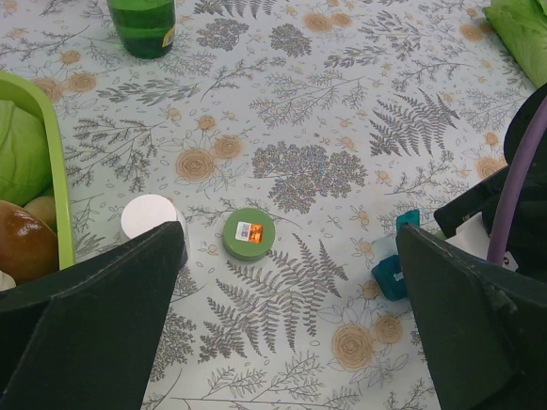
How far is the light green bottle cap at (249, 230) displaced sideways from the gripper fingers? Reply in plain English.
Taken left-right from the claw, the light green bottle cap at (249, 230) is located 4.1 centimetres left.
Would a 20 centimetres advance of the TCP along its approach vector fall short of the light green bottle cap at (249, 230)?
nope
